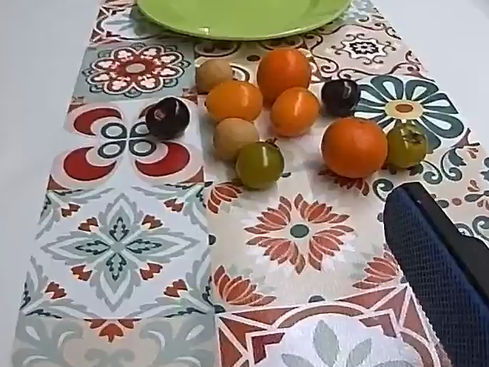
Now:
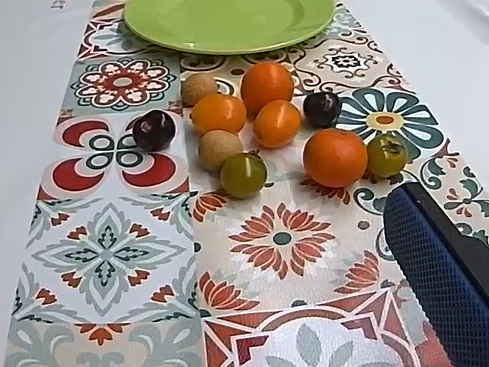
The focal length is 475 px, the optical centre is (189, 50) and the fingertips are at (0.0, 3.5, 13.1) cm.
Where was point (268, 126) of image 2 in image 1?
[284, 114]
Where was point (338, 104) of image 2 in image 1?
[356, 92]
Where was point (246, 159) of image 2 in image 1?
[263, 148]
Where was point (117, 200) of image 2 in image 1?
[129, 191]
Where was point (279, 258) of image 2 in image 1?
[296, 251]
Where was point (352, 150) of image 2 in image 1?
[371, 139]
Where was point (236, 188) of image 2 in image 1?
[252, 178]
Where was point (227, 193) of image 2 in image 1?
[242, 183]
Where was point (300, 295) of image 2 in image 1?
[317, 290]
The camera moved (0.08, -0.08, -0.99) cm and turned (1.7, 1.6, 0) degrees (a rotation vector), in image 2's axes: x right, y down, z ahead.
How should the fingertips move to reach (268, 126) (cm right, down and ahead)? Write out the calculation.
Match in image 1: (284, 114)
Lens distortion: small
Without the rotation = (284, 114) rotated by (-1.7, -1.6, 0) degrees = (271, 128)
Shift in x = 271 - 268 = 3 px, too small to triangulate
Depth by eye ≈ 30.7 cm
Right of the camera = (x - centre x) × depth / focal length = (268 - 189) × 30.7 / 475 = 5.1 cm
Down from the camera = (y - centre y) × depth / focal length = (126 - 50) × 30.7 / 475 = 4.9 cm
Offset = (right, down, depth) - fingertips = (5.1, 4.9, 30.7) - (0.0, 3.5, 13.1) = (5.1, 1.4, 17.6) cm
Between the fingers? no
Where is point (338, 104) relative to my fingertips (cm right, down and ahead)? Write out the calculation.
Match in image 1: (356, 92)
Lens distortion: small
Without the rotation = (356, 92) rotated by (-1.7, -1.6, 0) degrees = (342, 106)
Shift in x = 342 - 338 = 4 px, too small to triangulate
Depth by eye ≈ 32.6 cm
Right of the camera ≈ 10.6 cm
Down from the camera ≈ 3.9 cm
Offset = (right, down, depth) - fingertips = (10.6, 3.9, 32.6) - (0.0, 3.5, 13.1) = (10.6, 0.4, 19.5) cm
Between the fingers? no
